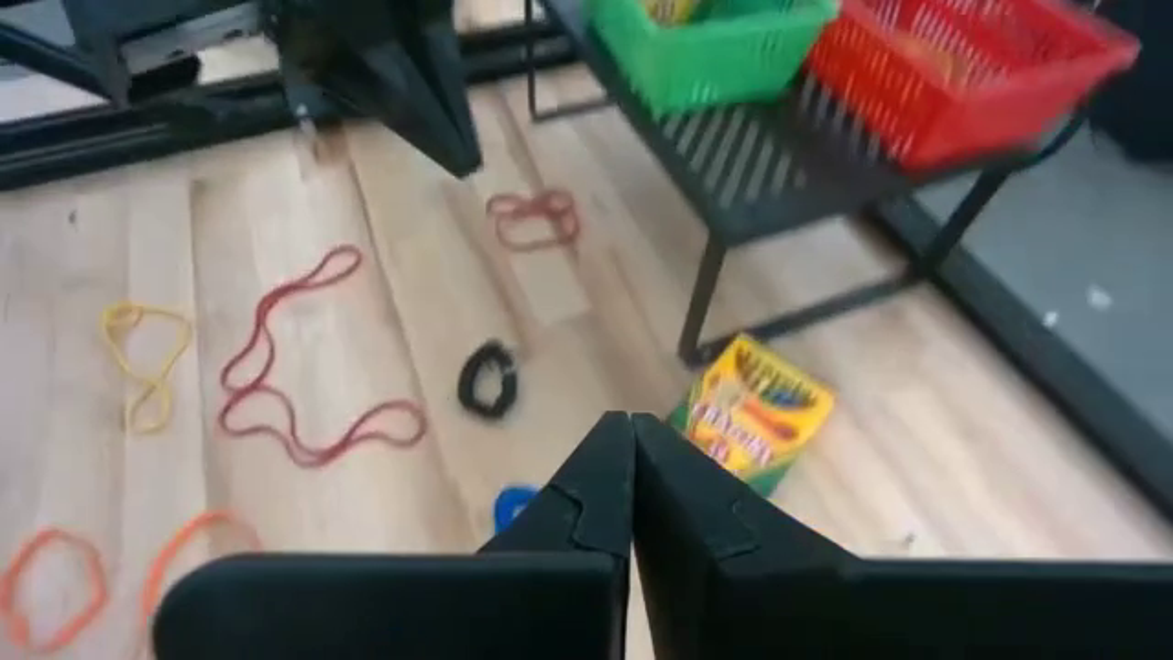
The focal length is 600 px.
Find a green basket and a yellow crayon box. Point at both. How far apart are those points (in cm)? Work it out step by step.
Green basket: pixel (719, 61), depth ≈ 32.2 cm
Yellow crayon box: pixel (752, 413), depth ≈ 36.3 cm
Difference across the image ≈ 19.9 cm
Depth difference = 36.3 − 32.2 = 4.1 cm
Straight-line distance = √(difference across the image² + depth difference²) = √(19.9² + 4.1²) = 20.3 cm
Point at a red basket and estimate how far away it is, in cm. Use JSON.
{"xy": [1016, 52], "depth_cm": 34.4}
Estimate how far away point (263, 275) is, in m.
0.454
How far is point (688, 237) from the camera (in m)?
0.485
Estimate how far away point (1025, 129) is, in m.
0.324
